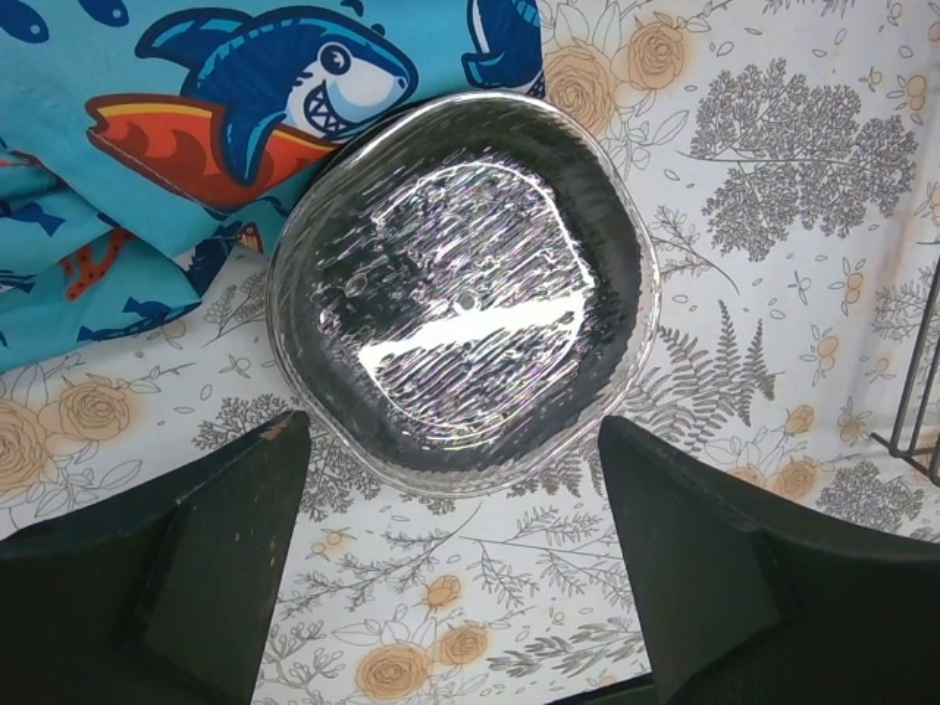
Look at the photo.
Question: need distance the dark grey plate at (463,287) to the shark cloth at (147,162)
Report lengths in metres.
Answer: 0.116m

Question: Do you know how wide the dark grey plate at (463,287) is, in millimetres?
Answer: 145mm

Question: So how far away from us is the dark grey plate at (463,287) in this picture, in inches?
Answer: 9.0in

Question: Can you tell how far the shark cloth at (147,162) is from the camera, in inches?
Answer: 6.2in

